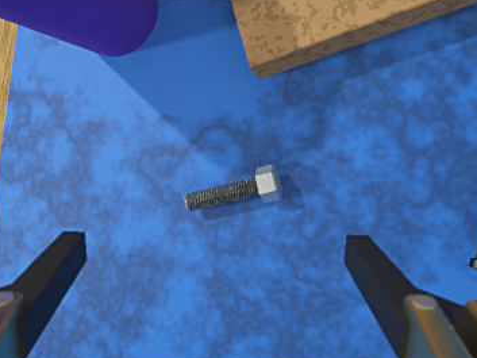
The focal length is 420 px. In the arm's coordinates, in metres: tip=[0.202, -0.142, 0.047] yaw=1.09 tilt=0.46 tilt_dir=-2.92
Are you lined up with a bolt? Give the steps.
Bolt: pixel (238, 191)
Spot straight below the gripper: (269, 226)
Error right in the image ≈ -0.014 m
Error up in the image ≈ 0.018 m
Image right, in the arm's axes = (cos(yaw), sin(yaw)) = (cos(1.09), sin(1.09)) = (0.462, 0.887)
Image up, in the arm's axes = (-sin(yaw), cos(yaw)) = (-0.887, 0.462)
Move = error right × image right + error up × image up = -0.014 × (0.462, 0.887) + 0.018 × (-0.887, 0.462) = (-0.022, -0.004) m
Target = tip + move = (0.202, -0.142) + (-0.022, -0.004) = (0.180, -0.146) m
Distance to move = √((-0.022)² + (-0.004)²) = 0.022 m
Lined up (within 0.02 m)? 0.022 ≥ 0.02, so no
